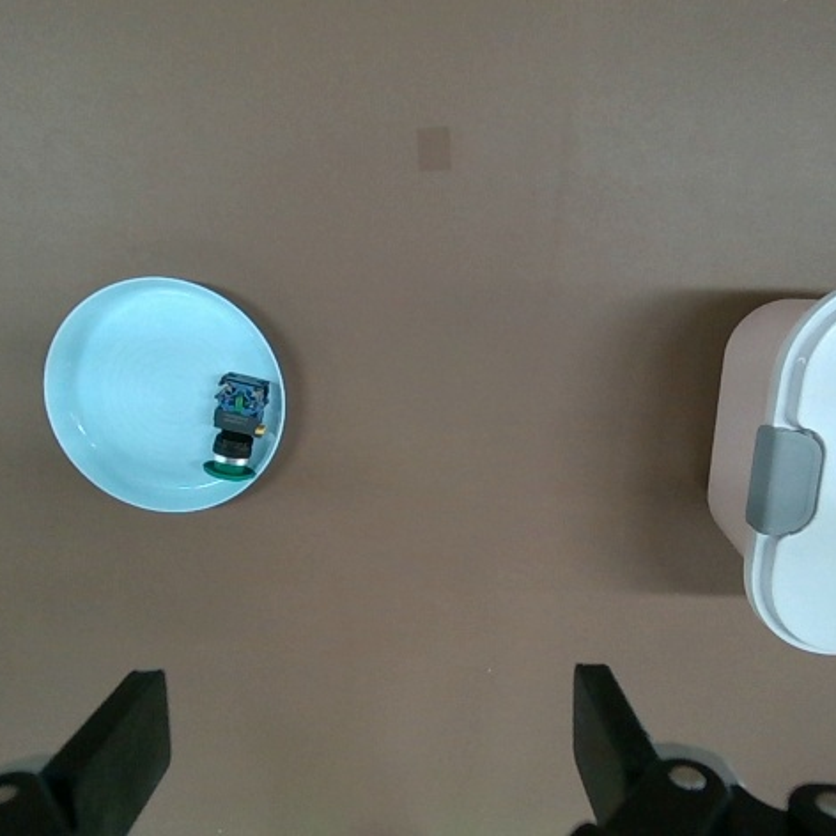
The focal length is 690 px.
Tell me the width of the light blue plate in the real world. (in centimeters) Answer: 18.6 cm.
